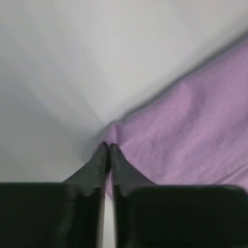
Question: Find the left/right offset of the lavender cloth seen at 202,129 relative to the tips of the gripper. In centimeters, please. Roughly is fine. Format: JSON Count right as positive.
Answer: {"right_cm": 7}

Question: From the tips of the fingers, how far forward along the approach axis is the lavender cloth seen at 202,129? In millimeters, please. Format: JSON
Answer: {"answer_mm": 12}

